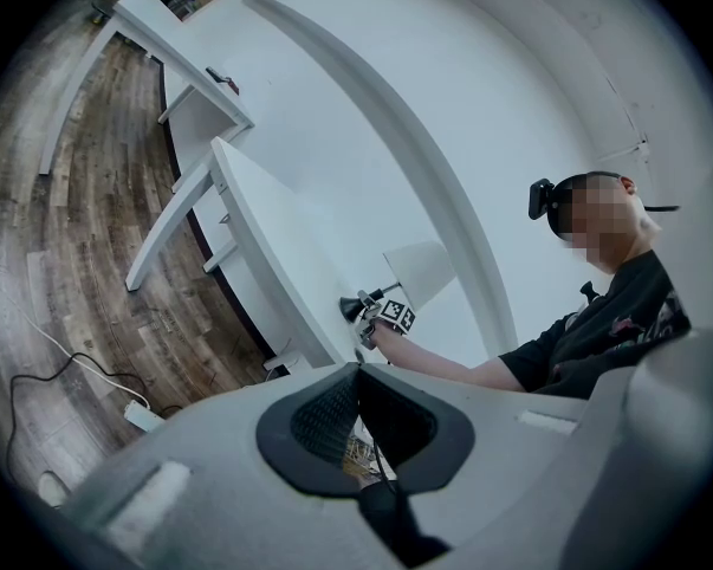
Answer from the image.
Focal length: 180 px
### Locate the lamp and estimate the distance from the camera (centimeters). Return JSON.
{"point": [421, 267], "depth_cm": 51.9}

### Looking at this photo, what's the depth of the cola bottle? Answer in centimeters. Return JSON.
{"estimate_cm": null}

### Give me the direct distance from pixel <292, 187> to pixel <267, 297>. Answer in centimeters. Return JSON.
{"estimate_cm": 72.1}

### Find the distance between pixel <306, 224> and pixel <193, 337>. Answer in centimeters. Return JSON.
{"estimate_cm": 78.8}

